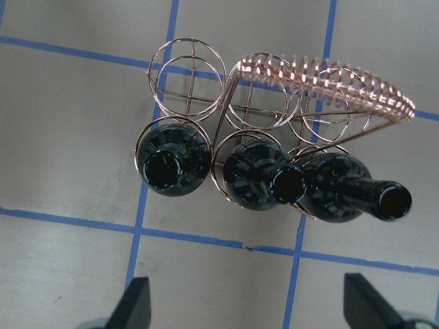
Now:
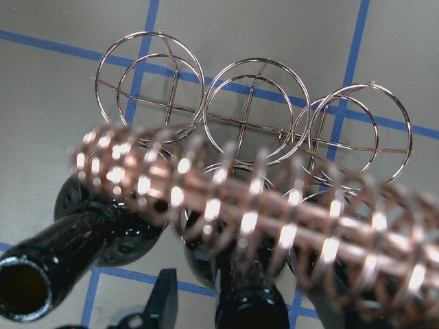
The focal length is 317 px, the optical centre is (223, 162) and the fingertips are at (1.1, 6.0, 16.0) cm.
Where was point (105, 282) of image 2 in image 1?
[145, 242]
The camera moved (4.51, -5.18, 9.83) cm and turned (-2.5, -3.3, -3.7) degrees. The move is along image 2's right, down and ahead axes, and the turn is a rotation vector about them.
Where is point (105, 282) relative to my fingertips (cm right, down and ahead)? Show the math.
Same point in image 1: (145, 242)
Lens distortion: small
Without the rotation = (145, 242) rotated by (2.5, 3.3, 3.7) degrees = (160, 222)
Parallax in y = 222 − 282 = -60 px
Pixels from centre = 222 − 162 = 60 px
Depth = (focal length × move down − pixels from centre × move ahead) / parallax = (317 × (-5.18) − 60 × 9.83) / (-60) = (-1642.06 − 589.8) / (-60) = -2231.86 / (-60) = 37.2 cm
Right of the camera = (x − centre x) × depth / focal length = (105 − 223) × 37.2 / 317 = -13.8 cm
Down from the camera = (y − centre y) × depth / focal length = (282 − 162) × 37.2 / 317 = 14.1 cm
From the fingertips = (right, down, depth) − fingertips = (-13.8, 14.1, 37.2) − (1.1, 6.0, 16.0) = (-14.9, 8.1, 21.2) cm
Between the fingers? no
